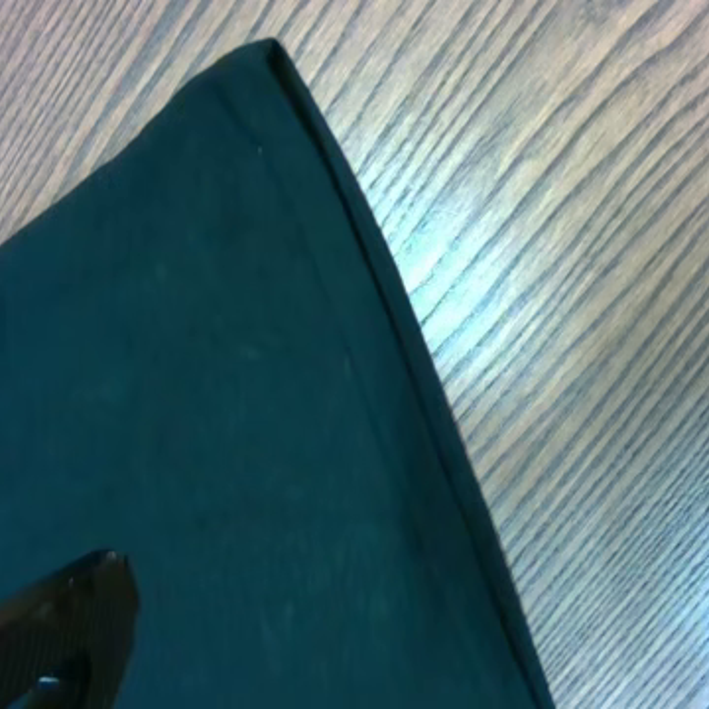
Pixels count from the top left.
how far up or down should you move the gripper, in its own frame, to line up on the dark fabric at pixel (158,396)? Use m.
Down 0.037 meters
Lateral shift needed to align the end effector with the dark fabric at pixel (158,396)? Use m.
Left 0.097 meters
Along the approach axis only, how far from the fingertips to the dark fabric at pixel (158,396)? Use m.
0.125 meters
